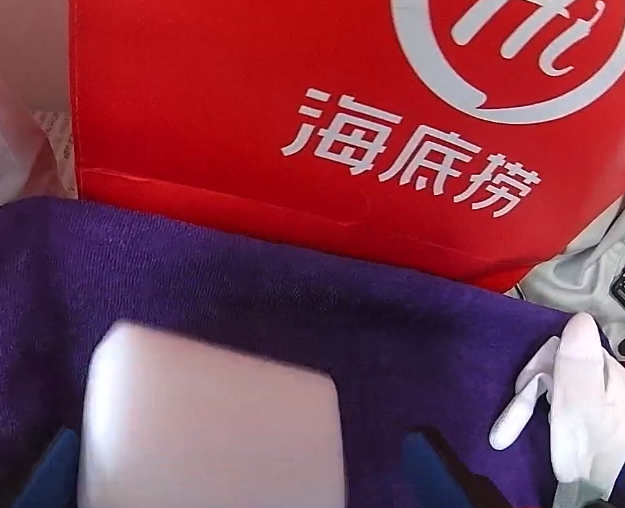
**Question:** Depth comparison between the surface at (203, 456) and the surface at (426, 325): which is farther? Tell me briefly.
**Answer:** Farther: the surface at (426, 325)

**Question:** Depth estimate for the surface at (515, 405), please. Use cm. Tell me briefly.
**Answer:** About 19.2 centimetres.

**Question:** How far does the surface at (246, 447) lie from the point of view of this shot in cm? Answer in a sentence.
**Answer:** It's roughly 10.8 centimetres from the lens.

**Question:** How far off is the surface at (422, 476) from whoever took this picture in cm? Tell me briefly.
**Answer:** Somewhere near 9.6 centimetres.

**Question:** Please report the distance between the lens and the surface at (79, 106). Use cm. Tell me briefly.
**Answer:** Approximately 10.7 centimetres.

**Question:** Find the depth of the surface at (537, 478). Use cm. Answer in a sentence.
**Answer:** Its depth is about 19.0 centimetres.

